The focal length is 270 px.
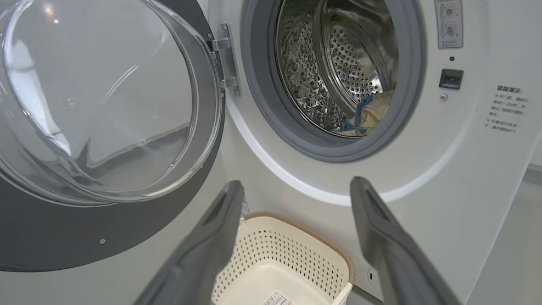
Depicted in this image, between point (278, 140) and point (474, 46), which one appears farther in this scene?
point (278, 140)

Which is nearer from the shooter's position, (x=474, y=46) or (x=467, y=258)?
(x=474, y=46)

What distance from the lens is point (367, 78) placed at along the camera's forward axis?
68.2 centimetres

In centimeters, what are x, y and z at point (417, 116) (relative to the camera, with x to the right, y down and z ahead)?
(19.0, -4.7, 33.4)

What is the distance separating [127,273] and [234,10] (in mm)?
680

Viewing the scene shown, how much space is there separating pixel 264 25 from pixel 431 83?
0.308 m

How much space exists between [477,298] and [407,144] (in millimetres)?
427

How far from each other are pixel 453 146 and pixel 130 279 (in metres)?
0.767

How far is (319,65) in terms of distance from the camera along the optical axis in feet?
2.343

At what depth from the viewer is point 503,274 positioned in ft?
1.816

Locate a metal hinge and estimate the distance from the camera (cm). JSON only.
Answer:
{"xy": [227, 59], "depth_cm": 53.8}

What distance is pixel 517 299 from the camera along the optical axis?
1.654 ft

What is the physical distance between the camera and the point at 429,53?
0.292m

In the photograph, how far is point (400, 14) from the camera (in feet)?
0.957

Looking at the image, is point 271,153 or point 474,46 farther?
point 271,153

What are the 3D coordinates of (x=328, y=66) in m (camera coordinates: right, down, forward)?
(0.154, -0.230, 0.713)

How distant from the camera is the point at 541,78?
0.218 m

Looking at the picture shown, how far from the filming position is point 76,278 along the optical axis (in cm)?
73.4

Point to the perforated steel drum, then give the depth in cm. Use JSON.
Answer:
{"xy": [342, 48], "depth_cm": 68.5}
